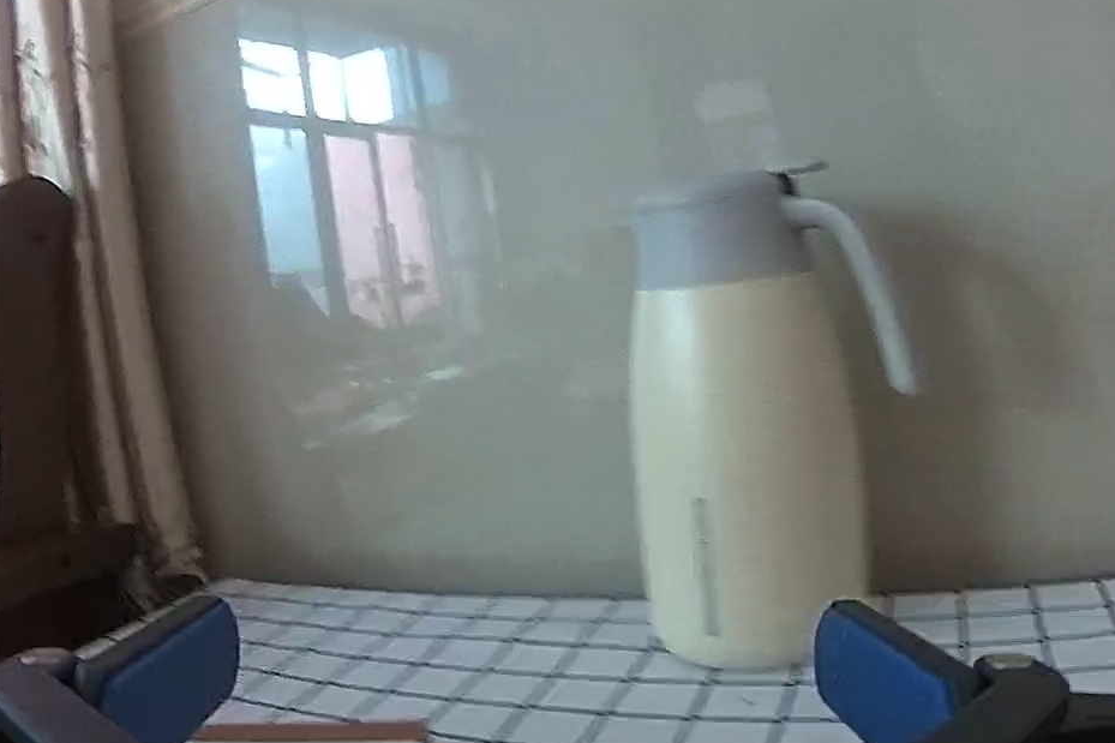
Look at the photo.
open gripper how much for the grey lid? A rough figure will do.
Roughly 5 cm

Please report the distance between the lens and the cream thermos jug. A rough figure will do.
Roughly 46 cm

What's the physical length of the grey lid? A rough figure will do.
Roughly 8 cm

